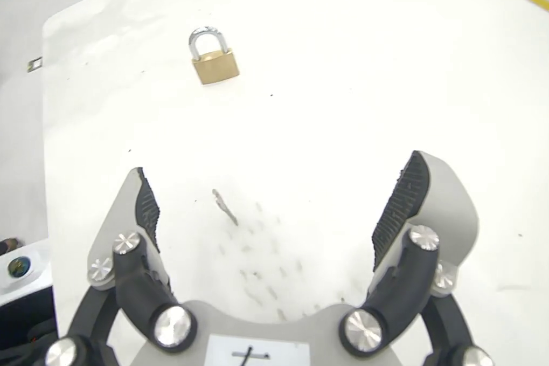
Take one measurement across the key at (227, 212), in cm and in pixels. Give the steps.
True span ≈ 3.6 cm
Edges: (212, 190), (236, 225)
Apparent span = sqrt((236 - 212)^2 + (225 - 190)^2) = 42 px
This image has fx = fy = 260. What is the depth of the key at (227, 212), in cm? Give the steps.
Distance from the camera = focal length * true span / apparent span = 260 * 3.6 / 42 = 22.3 cm
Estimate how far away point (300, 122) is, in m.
0.250
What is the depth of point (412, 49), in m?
0.271
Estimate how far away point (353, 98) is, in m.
0.252
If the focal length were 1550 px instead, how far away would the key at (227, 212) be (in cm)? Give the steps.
Distance from the camera = focal length * true span / apparent span = 1550 * 3.6 / 42 = 132.9 cm
